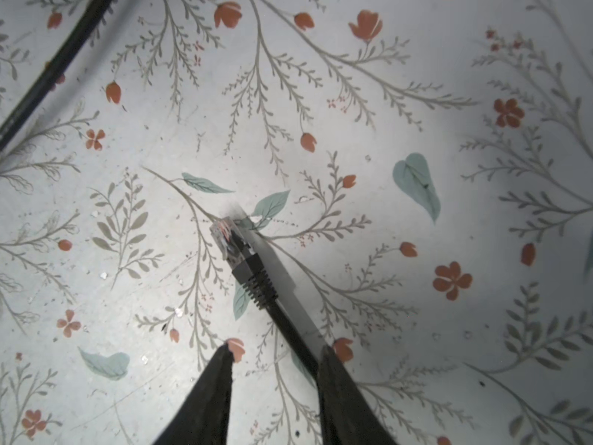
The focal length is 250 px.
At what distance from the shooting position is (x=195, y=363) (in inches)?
4.81

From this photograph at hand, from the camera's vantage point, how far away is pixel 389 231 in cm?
12.7

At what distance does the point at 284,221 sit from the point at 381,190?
0.165ft

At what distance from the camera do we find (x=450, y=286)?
0.126 m

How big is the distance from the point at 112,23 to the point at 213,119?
82 millimetres

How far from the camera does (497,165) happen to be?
0.423ft

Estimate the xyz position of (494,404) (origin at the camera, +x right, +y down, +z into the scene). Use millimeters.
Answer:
(90, 77, 123)

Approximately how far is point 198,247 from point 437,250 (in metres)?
0.118

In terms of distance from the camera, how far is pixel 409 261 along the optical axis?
0.414 feet

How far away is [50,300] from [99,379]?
47mm

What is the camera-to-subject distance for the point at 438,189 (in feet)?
0.420

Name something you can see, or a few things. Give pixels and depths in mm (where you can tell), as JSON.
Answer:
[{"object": "floral-print mat", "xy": [433, 115], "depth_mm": 130}, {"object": "black cable", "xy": [288, 330]}]

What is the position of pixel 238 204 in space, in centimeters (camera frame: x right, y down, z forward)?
(-3.1, -0.9, 12.6)

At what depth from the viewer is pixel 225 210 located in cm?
12.6

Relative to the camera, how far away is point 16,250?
124 mm
